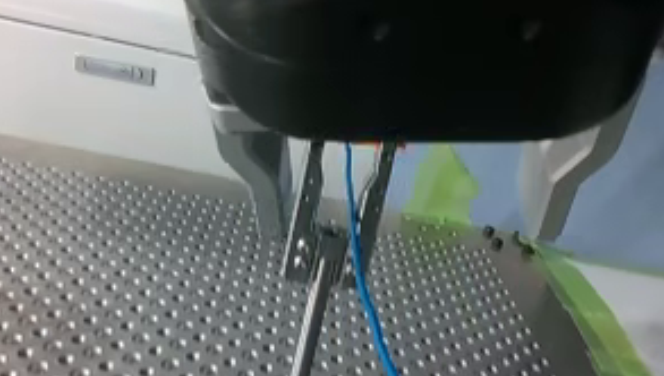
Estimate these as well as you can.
Checking the surface at (x=125, y=193) against the surface at (x=467, y=340), the farther from the camera turns out to be the surface at (x=125, y=193).
Between the surface at (x=273, y=293) and the surface at (x=180, y=143), the greater distance from the camera belongs to the surface at (x=180, y=143).
Measured from the camera, the surface at (x=588, y=365) is 45.7 cm away.
Measured from the camera, the surface at (x=642, y=315) is 56.4 cm away.
